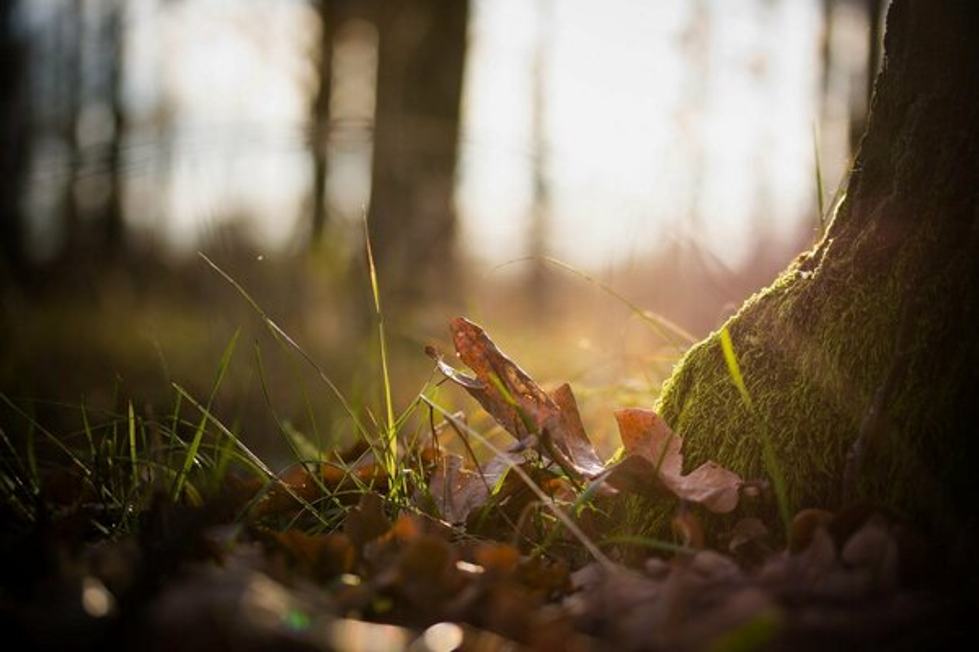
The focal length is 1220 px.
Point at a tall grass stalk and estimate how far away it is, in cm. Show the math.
Position in the image: (384, 374)
Endpoints: (364, 214), (394, 488)
Span in the image = sqrt((394 - 364)^2 + (488 - 214)^2) = 276 px
True span: about 11.1 cm
Distance from the camera = focal length * true span / span in the image = 1220 * 11.1 / 276 = 49.1 cm
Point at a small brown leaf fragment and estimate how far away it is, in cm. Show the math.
Position in the image: (668, 465)
Endpoints: (615, 418), (736, 506)
Span in the image = sqrt((736 - 615)^2 + (506 - 418)^2) = 150 px
True span: about 5.4 cm
Distance from the camera = focal length * true span / span in the image = 1220 * 5.4 / 150 = 43.9 cm
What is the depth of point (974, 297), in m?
0.415
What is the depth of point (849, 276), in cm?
44.9
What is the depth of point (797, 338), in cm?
46.1
